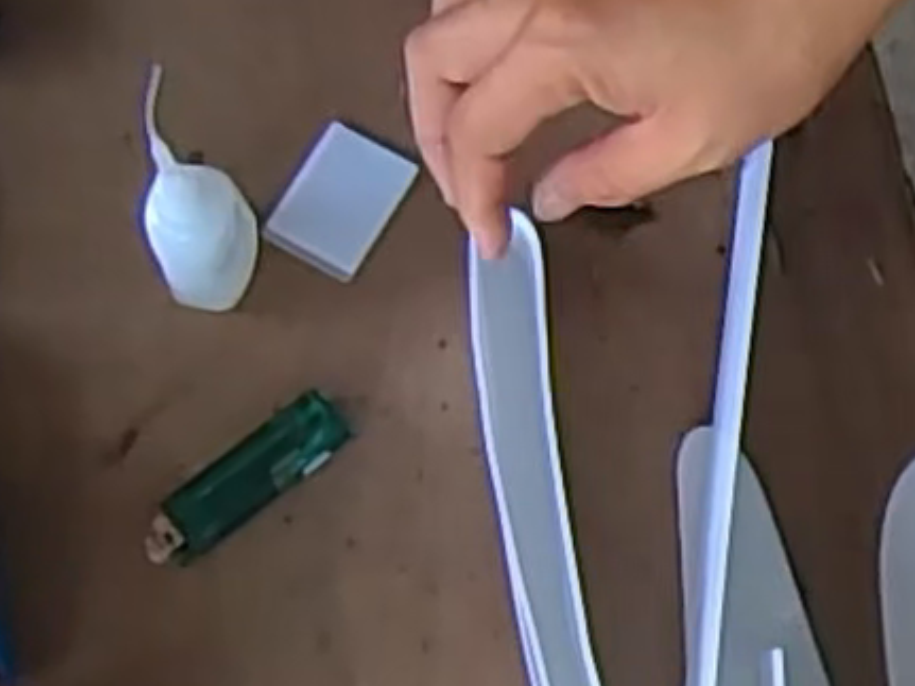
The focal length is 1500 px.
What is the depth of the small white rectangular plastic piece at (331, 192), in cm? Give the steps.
Endpoints: (378, 141), (303, 261)
Actual size ~ 5.4 cm
Size in the image = sqrt((378 - 303)**2 + (261 - 141)**2) = 142 px
Depth = focal length * actual size / size in the image = 1500 * 5.4 / 142 = 57.0 cm
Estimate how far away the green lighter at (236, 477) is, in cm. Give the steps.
Endpoints: (149, 554), (342, 407)
Actual size ~ 8.7 cm
Size in the image = sqrt((342 - 149)**2 + (554 - 407)**2) = 243 px
Depth = focal length * actual size / size in the image = 1500 * 8.7 / 243 = 53.7 cm
